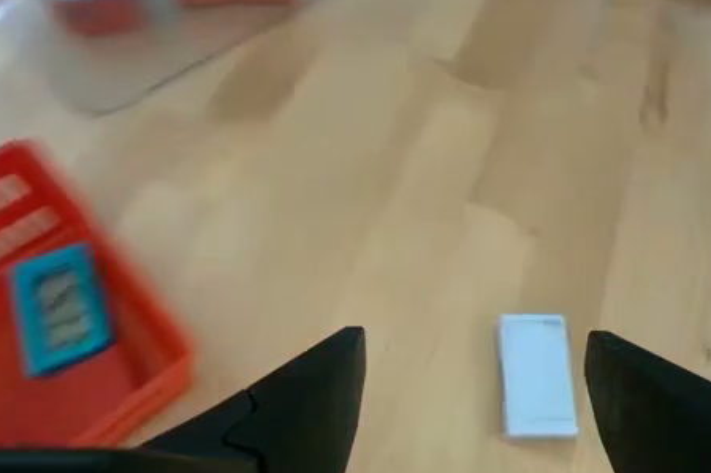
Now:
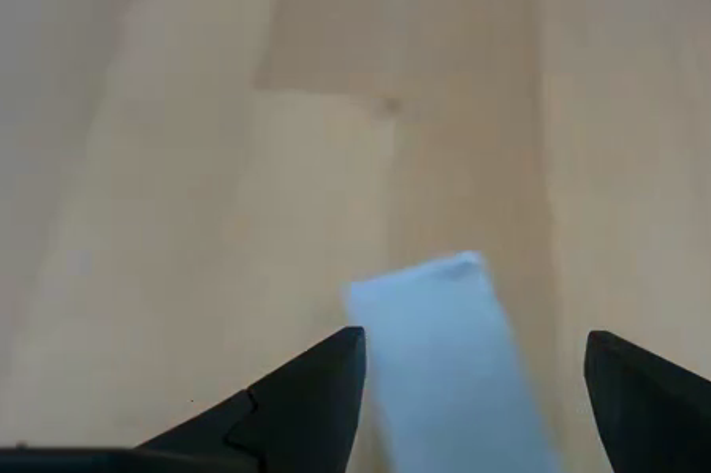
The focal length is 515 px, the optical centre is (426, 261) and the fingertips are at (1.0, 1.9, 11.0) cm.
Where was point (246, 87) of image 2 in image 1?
[461, 201]
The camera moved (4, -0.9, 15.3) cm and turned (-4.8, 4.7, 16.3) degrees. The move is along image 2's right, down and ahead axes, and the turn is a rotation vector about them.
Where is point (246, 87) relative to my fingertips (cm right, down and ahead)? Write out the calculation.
Same point in image 1: (461, 201)
Lens distortion: small
Corrected for the turn = (461, 201) rotated by (4.8, -4.7, -16.3) degrees = (395, 156)
Disparity in x = 395 - 246 = 149 px
Pixels from centre = 395 - 426 = -31 px
Depth = (focal length × move right - pixels from centre × move ahead) / disparity = (515 × 4 - (-31) × 15.3) / 149 = (2060 - (-474.3)) / 149 = 2534.3 / 149 = 17.0 cm
Right of the camera = (x - centre x) × depth / focal length = (246 - 426) × 17.0 / 515 = -5.9 cm
Down from the camera = (y - centre y) × depth / focal length = (87 - 261) × 17.0 / 515 = -5.7 cm
Offset = (right, down, depth) - fingertips = (-5.9, -5.7, 17.0) - (1.0, 1.9, 11.0) = (-6.9, -7.6, 6.0) cm
Would closing now pinch that exact spot? no
